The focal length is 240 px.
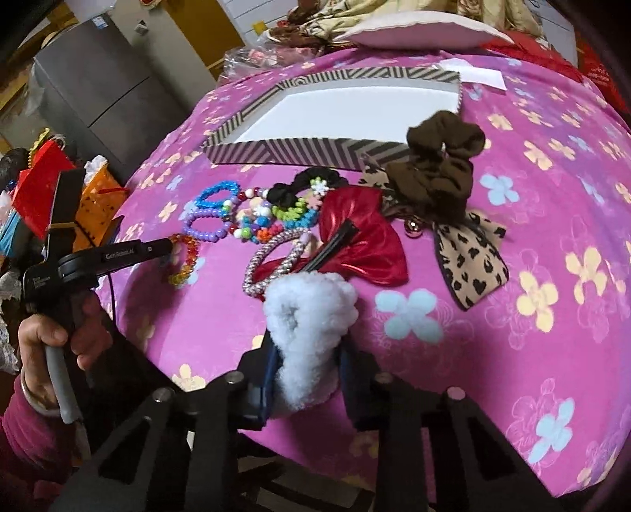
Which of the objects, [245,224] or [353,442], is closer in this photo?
[353,442]

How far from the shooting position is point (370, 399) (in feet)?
0.232

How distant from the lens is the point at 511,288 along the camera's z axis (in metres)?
0.109

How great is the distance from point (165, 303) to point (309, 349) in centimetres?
19.2

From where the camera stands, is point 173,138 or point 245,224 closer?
point 245,224

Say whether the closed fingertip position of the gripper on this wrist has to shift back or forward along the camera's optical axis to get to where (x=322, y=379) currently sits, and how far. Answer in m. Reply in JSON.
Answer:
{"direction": "back", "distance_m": 0.027}

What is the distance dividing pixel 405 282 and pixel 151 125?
5.169 ft

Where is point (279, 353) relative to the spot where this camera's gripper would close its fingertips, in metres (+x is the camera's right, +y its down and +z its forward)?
(-0.012, 0.001, -0.027)

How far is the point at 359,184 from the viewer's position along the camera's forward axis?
7.12 inches

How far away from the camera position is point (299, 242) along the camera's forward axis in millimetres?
163

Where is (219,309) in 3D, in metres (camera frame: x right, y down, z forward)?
(-0.070, 0.033, 0.188)

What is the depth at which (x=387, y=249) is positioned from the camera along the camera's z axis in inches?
5.31

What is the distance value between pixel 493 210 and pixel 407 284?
0.094m

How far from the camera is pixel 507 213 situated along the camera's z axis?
130mm

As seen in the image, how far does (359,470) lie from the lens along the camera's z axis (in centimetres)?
9.6

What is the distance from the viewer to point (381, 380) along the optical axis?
0.075 metres

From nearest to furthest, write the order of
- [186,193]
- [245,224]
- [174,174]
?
[245,224] → [186,193] → [174,174]

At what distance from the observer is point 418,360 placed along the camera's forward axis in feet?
0.384

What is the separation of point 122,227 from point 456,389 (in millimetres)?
562

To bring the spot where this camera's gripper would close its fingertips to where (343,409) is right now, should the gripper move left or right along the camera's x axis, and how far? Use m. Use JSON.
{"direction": "right", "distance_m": 0.021}

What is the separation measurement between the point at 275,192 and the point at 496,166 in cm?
20.3

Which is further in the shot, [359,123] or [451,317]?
[359,123]

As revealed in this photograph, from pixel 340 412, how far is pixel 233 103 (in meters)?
0.720

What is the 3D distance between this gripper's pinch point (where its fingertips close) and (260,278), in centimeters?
6.0

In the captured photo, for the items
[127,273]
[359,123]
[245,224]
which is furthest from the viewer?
[127,273]

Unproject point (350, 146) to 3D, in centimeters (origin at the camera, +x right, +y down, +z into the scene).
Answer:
(3.8, -10.1, 17.9)

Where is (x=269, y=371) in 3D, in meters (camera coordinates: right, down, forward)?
(-0.013, 0.040, 0.086)
